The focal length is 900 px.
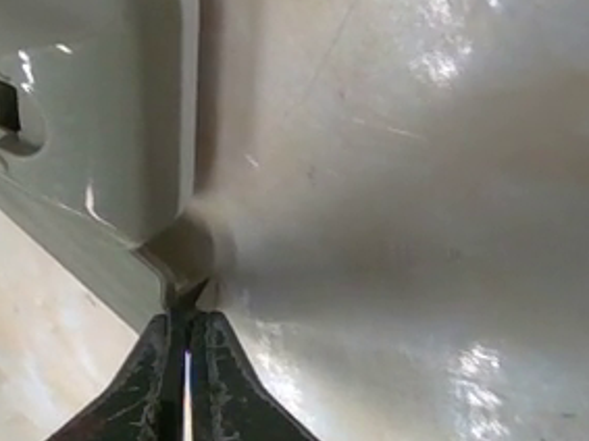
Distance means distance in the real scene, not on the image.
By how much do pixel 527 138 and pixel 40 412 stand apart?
0.527 ft

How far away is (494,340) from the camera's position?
123 mm

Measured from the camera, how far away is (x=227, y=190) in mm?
138

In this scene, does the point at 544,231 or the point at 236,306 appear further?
the point at 236,306

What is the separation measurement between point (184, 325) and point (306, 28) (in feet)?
0.165

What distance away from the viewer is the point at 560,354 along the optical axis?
11.8 centimetres

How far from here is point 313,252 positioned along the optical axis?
0.440ft

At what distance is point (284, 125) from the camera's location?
0.124 metres

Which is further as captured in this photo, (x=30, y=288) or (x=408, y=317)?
(x=30, y=288)

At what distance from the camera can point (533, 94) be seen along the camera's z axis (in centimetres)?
10.1

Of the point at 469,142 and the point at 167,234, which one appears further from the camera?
the point at 167,234

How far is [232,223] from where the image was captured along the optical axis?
5.55 inches

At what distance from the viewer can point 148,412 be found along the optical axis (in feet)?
0.324

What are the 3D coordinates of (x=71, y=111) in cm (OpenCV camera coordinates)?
(-2.9, -1.4, 11.5)

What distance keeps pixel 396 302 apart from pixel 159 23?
5.2 centimetres

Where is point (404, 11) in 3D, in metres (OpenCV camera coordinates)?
(0.012, -0.024, 0.104)

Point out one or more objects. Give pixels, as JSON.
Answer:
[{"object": "loose grey cover", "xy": [63, 238]}]

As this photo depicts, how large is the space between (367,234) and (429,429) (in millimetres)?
35
